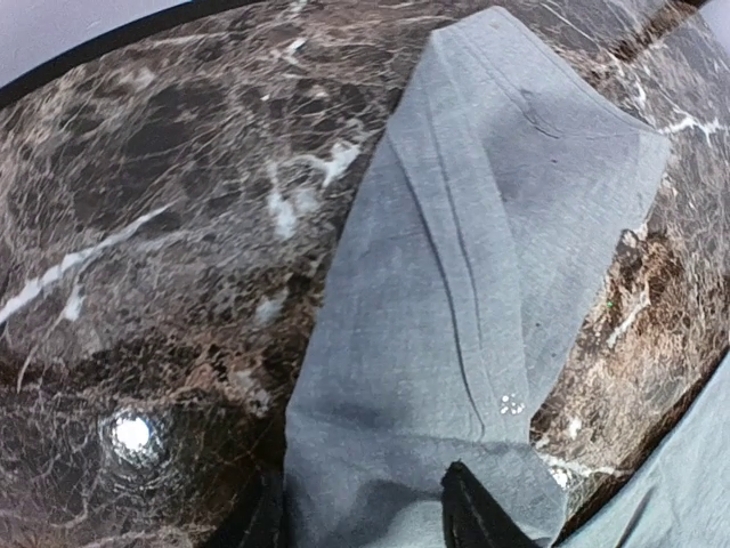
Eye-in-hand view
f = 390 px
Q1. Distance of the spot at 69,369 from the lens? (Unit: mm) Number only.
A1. 101

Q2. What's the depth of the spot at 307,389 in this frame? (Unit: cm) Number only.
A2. 11.6

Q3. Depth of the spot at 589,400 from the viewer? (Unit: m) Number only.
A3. 0.141

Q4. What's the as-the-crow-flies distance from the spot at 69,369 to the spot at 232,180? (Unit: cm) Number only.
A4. 8.4

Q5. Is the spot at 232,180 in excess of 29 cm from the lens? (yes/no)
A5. No.

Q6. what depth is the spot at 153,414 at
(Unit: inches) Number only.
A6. 4.1

